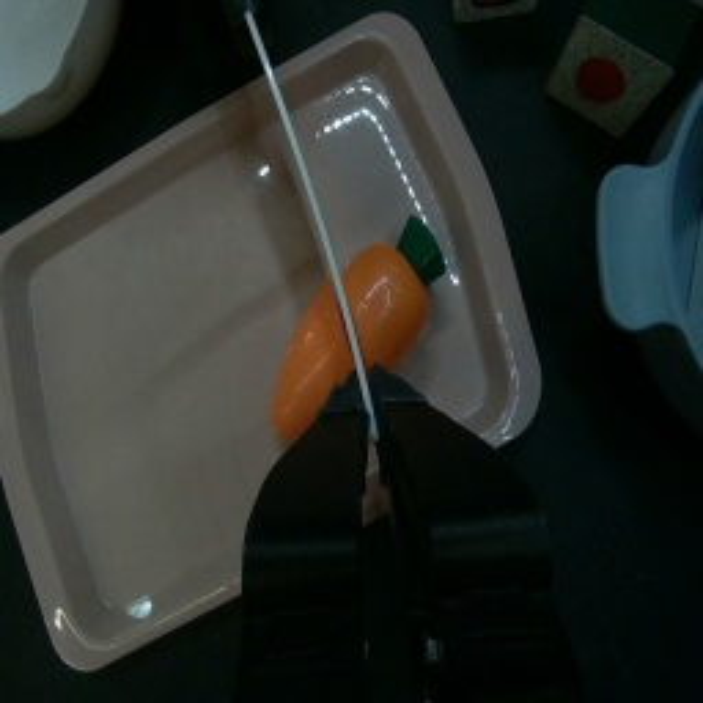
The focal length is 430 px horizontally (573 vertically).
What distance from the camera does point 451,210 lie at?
18.4cm

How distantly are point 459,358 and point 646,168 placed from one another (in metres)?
0.08

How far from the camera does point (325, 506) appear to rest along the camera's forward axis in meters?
0.08

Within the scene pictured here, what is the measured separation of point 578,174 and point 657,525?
0.11 meters

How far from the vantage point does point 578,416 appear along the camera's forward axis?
17.6 centimetres

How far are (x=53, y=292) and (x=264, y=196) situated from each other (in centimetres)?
10.3

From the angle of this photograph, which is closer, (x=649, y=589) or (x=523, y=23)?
(x=649, y=589)

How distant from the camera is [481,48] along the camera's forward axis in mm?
198

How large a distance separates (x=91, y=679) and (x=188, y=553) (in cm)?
5.5

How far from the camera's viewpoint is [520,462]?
0.576 feet

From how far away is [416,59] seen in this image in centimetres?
18.8

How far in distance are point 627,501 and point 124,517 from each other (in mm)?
208

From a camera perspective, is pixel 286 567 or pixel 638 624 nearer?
pixel 286 567

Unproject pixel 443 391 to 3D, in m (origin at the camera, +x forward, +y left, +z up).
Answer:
(0.181, -0.037, -0.013)

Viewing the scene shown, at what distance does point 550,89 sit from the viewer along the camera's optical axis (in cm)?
19.0

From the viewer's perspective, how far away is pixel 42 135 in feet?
0.68

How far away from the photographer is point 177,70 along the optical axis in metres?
0.21

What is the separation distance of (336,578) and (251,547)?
0.58 inches

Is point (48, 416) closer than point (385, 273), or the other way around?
point (385, 273)

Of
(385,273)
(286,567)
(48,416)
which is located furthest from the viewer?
(48,416)

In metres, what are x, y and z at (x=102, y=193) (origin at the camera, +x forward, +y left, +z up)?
(0.192, 0.113, 0.052)

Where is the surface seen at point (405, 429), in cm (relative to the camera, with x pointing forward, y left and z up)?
(10.3, -1.2, -1.4)

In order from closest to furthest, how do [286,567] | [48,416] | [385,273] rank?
[286,567]
[385,273]
[48,416]
